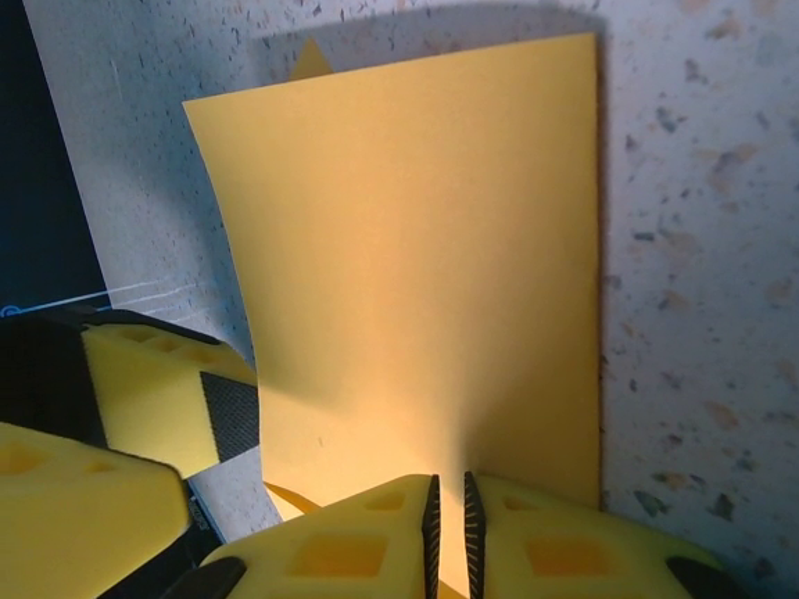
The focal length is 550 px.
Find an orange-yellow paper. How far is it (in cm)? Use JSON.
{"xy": [408, 204], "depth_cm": 8.4}
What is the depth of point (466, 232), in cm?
7.7
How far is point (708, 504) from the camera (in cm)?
6.2
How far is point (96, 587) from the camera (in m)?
0.10
